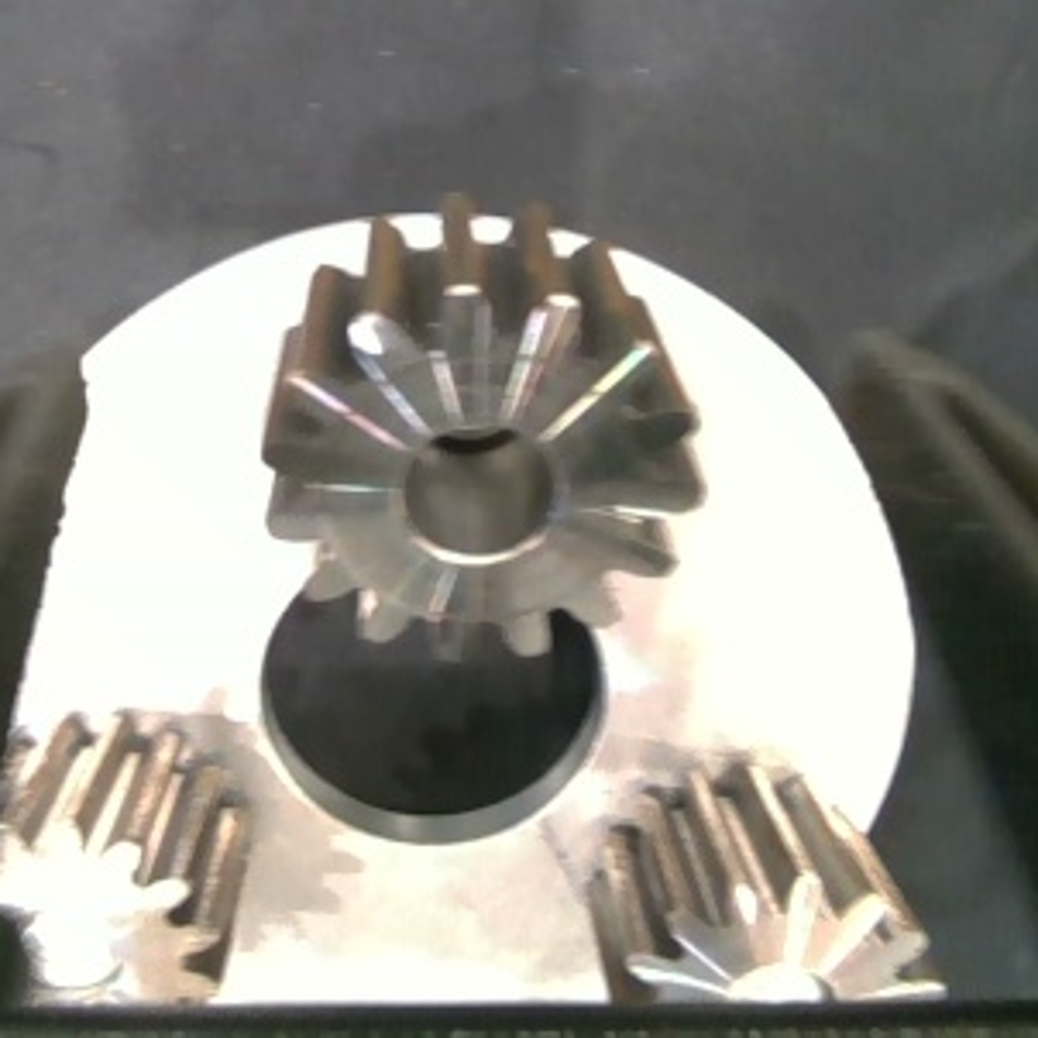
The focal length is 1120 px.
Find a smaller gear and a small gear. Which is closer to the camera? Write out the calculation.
Smaller gear: at (751, 912), depth ≈ 14.2 cm
Small gear: at (476, 451), depth ≈ 11.5 cm
Compare the depths: 11.5 < 14.2
Closer: small gear
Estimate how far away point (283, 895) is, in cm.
17.4
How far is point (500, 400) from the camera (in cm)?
10.8
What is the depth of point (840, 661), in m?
0.159
